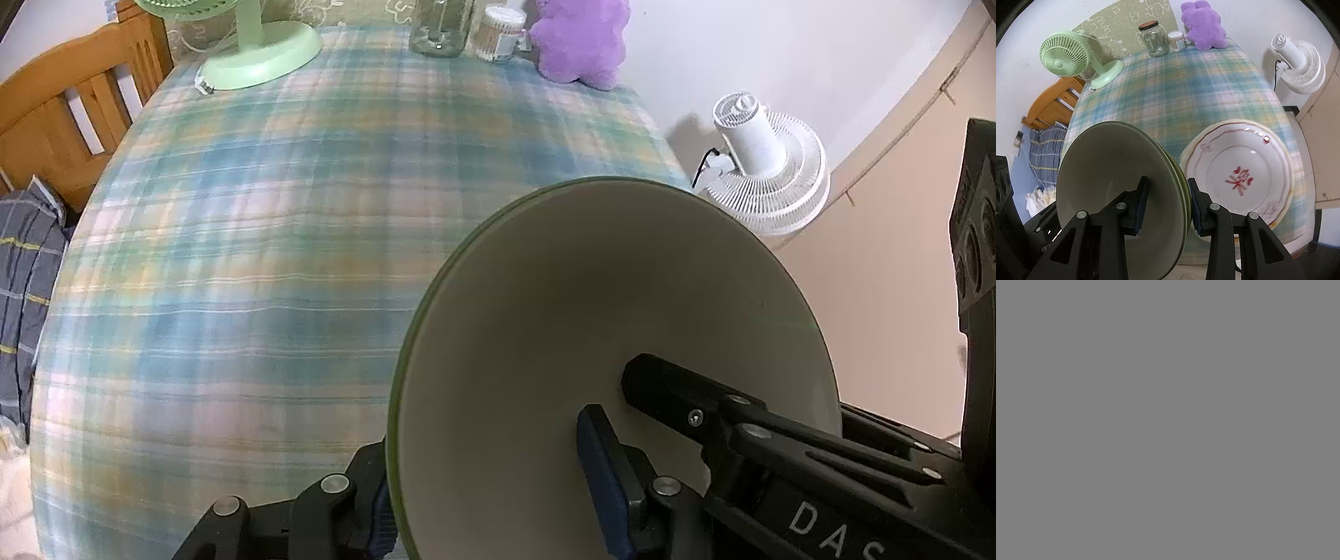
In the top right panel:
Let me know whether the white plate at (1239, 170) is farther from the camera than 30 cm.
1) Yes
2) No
2)
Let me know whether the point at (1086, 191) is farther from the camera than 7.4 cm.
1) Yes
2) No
1)
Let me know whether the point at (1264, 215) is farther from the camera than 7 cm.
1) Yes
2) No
1)
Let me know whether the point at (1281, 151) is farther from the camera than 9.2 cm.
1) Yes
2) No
1)
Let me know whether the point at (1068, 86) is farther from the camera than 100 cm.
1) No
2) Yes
1)
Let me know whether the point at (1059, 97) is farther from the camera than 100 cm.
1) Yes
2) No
2)
